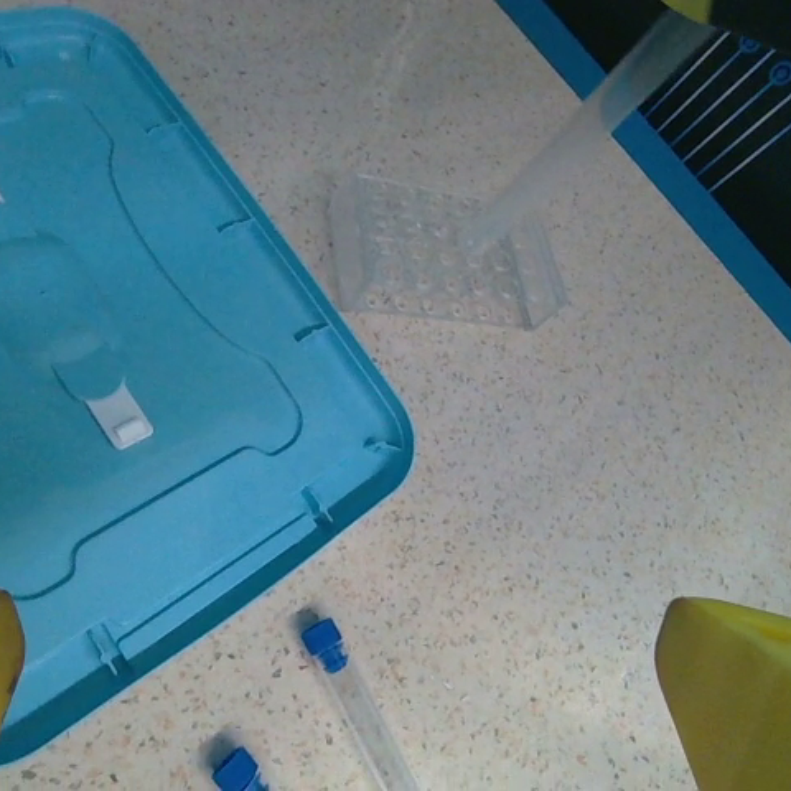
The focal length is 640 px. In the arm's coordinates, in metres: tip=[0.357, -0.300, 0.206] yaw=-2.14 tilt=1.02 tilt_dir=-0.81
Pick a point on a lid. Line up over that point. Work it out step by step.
Lid: at (88, 399)
Going straight down, the gripper lands at: (157, 699)
Offset right in the picture: about -0.048 m
Offset up in the picture: about 0.119 m
Picture right, in the arm's axes = (cos(yaw), sin(yaw)) = (cos(-2.14), sin(-2.14)) = (-0.539, -0.842)
Picture up, in the arm's axes = (-sin(yaw), cos(yaw)) = (0.842, -0.539)
Move = offset right * picture right + offset up * picture up = -0.048 * (-0.539, -0.842) + 0.119 * (0.842, -0.539) = (0.126, -0.024) m
New position = tip + move = (0.357, -0.300) + (0.126, -0.024) = (0.483, -0.324) m
Distance to move = sqrt(0.126^2 + (-0.024)^2) = 0.128 m
Lined up before the move (within 0.02 m)? 0.128 >= 0.02, so no
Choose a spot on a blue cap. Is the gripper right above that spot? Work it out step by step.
Blue cap: at (322, 638)
Going straight down, the gripper lands at: (157, 699)
Offset right in the picture: about 0.064 m
Offset up in the picture: about 0.026 m
Picture right, in the arm's axes = (cos(yaw), sin(yaw)) = (cos(-2.14), sin(-2.14)) = (-0.539, -0.842)
Picture up, in the arm's axes = (-sin(yaw), cos(yaw)) = (0.842, -0.539)
Move = offset right * picture right + offset up * picture up = 0.064 * (-0.539, -0.842) + 0.026 * (0.842, -0.539) = (-0.013, -0.068) m
New position = tip + move = (0.357, -0.300) + (-0.013, -0.068) = (0.344, -0.368) m
Distance to move = sqrt((-0.013)^2 + (-0.068)^2) = 0.069 m
Lined up (within 0.02 m)? 0.069 >= 0.02, so no
